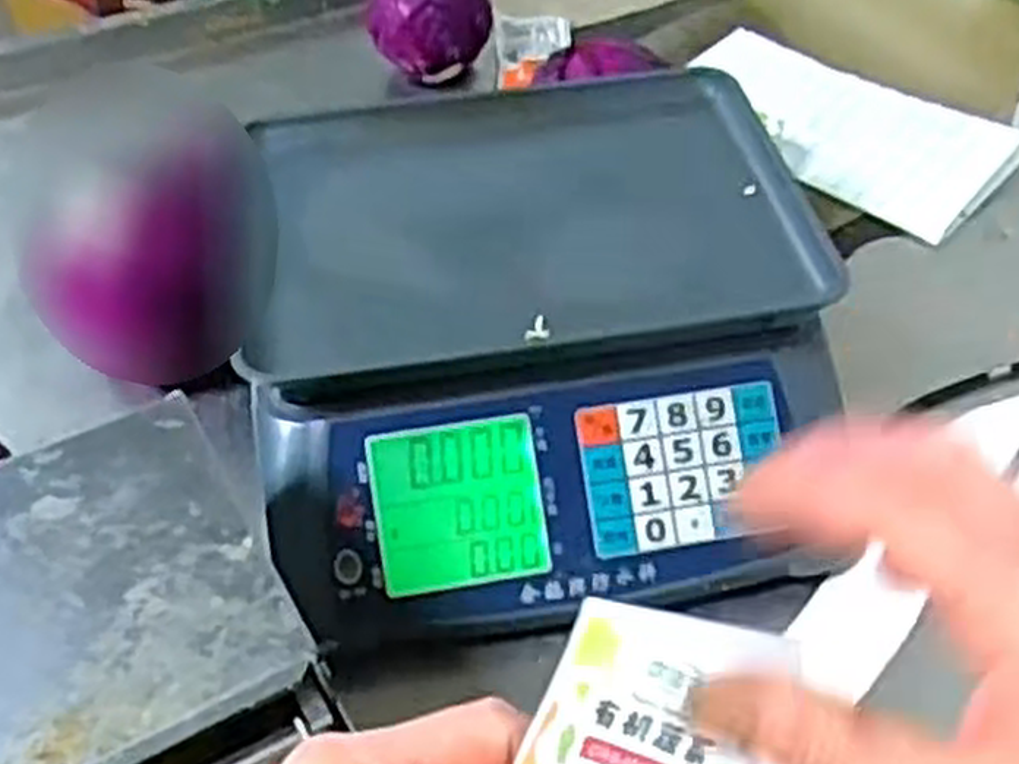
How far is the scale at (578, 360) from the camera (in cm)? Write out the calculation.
Edge pixels: (232, 368), (836, 368)
True span ≈ 35.7 cm
Span in pixels = 836 - 232 = 604 px
Focal length ≈ 1170 px
Depth = focal length * true span / span in pixels = 1170 * 35.7 / 604 = 69.2 cm
